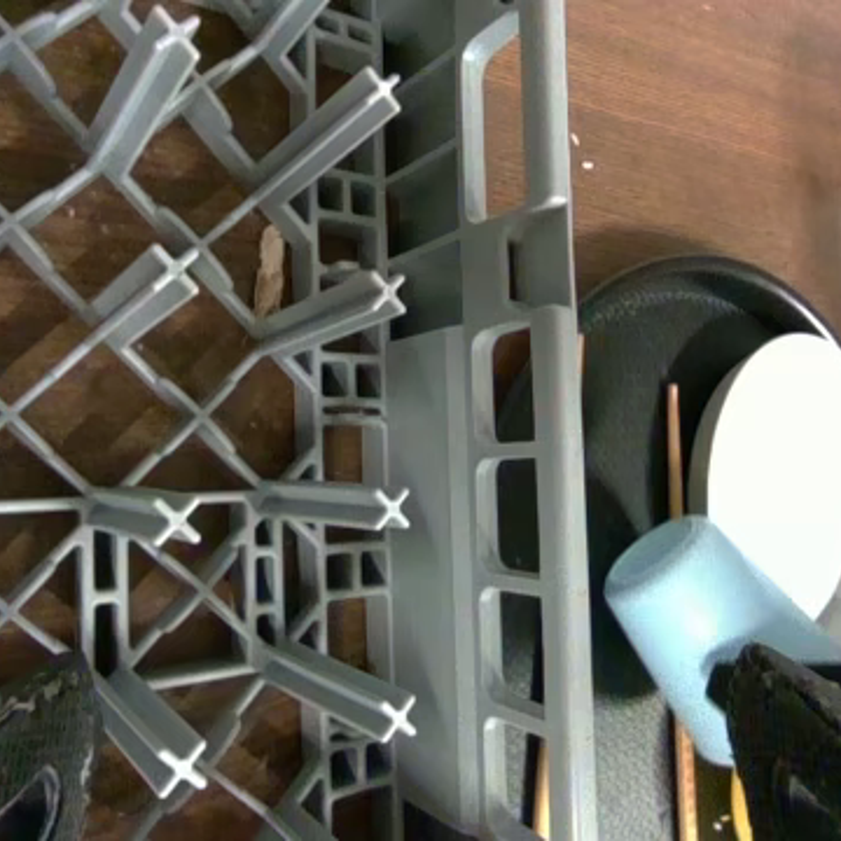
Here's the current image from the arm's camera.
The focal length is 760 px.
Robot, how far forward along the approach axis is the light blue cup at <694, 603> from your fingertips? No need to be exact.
Around 7 inches.

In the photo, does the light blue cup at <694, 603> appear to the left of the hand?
No.

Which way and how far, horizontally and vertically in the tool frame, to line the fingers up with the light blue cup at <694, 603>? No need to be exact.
4 inches to the right / 5 inches down.

